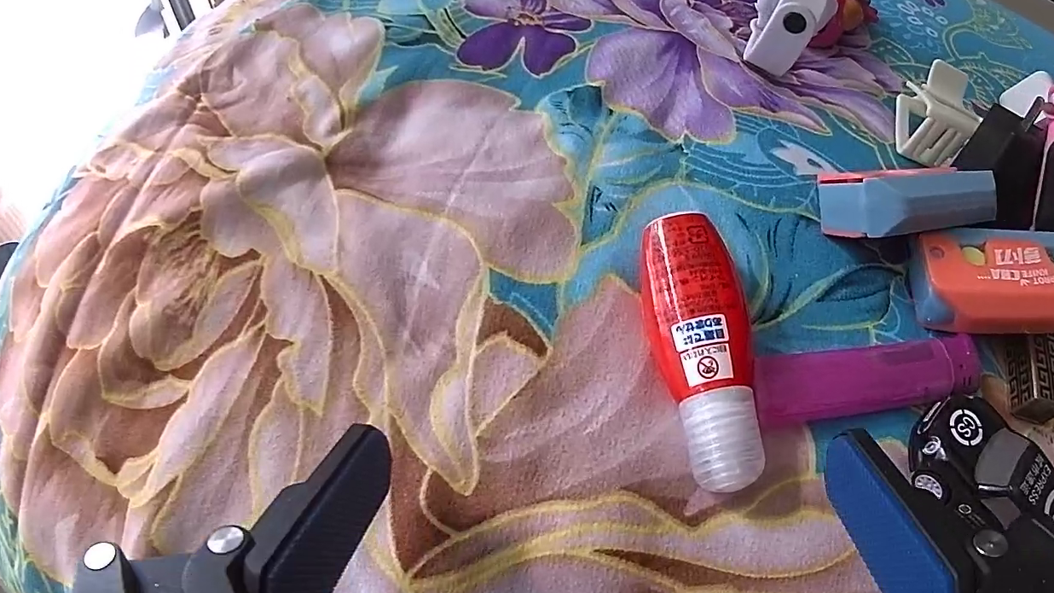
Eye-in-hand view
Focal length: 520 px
distance camera the magenta stick at column 914, row 373
In cm, please. Just the number.
13.5
distance camera the red bottle at column 696, row 322
In cm, please. Just the number.
13.3
Any idea how wide the red bottle at column 696, row 322 is (cm)? Just the number.
2.5
